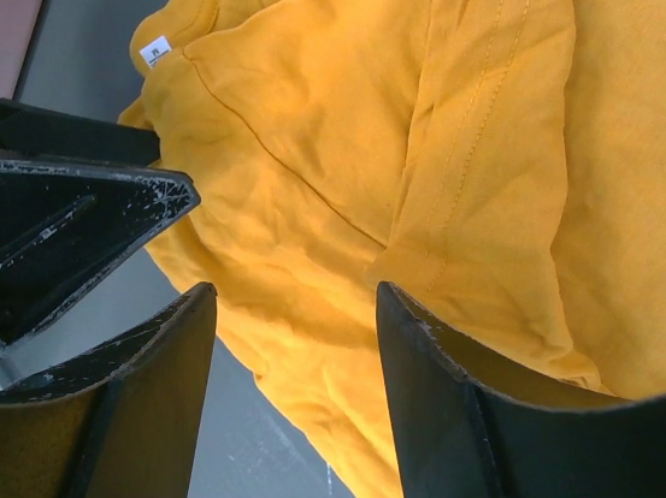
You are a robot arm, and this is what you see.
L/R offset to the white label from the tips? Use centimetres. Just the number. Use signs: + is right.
-6.6

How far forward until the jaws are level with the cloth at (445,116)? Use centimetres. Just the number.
4.9

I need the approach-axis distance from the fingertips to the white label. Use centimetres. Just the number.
12.6

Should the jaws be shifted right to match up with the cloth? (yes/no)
Yes.

